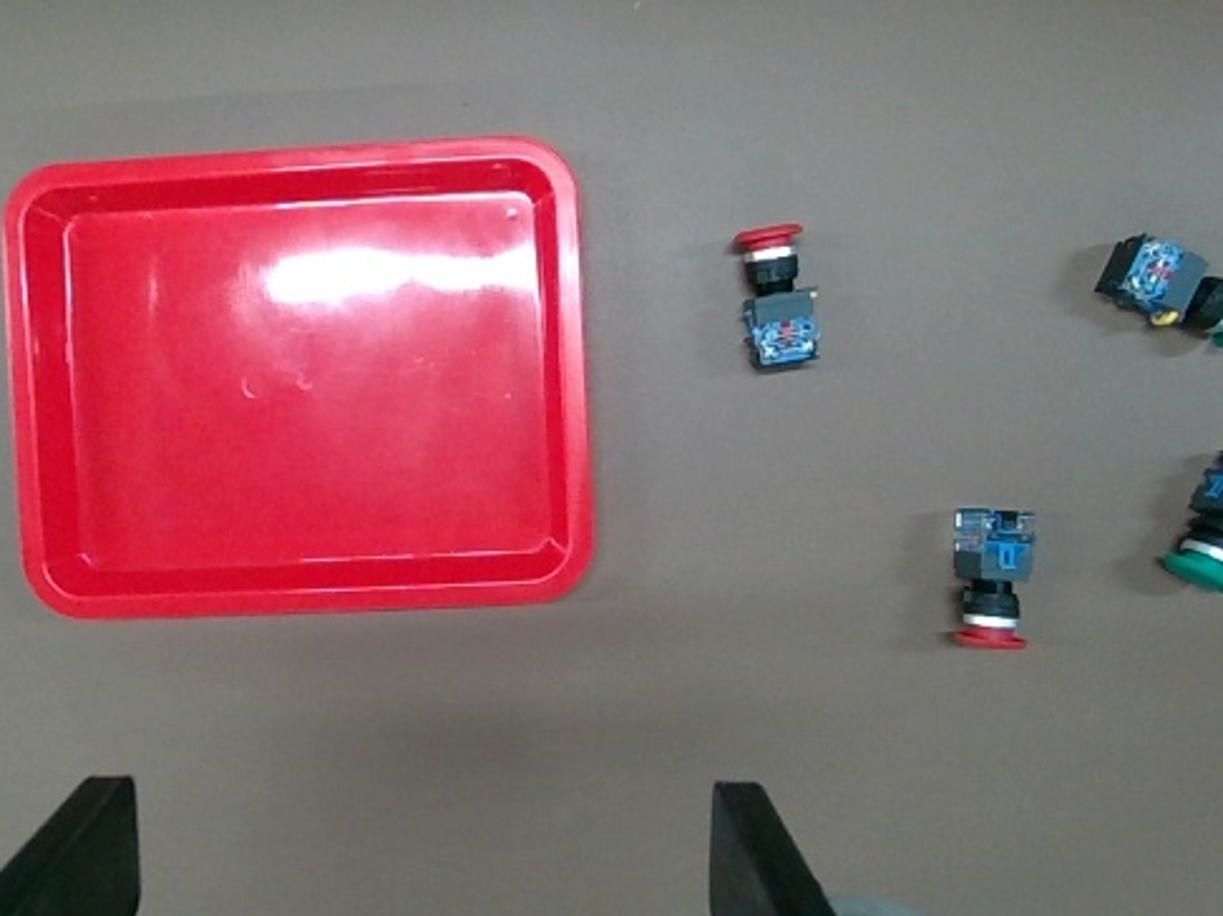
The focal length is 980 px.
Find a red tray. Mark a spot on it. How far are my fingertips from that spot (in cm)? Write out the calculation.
Where the fingertips would meet: at (427, 802), depth ≈ 16.4 cm
Red tray: at (298, 383), depth ≈ 58.0 cm
Forward = object depth - fingertip depth = 58.0 - 16.4 = 41.6 cm
Right of the fingertips ≈ -10.3 cm
Down from the fingertips ≈ -9.2 cm
Distance = sqrt(forward^2 + right^2 + down^2) = sqrt(41.6^2 + (-10.3)^2 + (-9.2)^2) = 43.8 cm
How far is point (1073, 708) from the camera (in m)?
0.572
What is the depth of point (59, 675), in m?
0.593
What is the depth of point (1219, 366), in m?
0.563
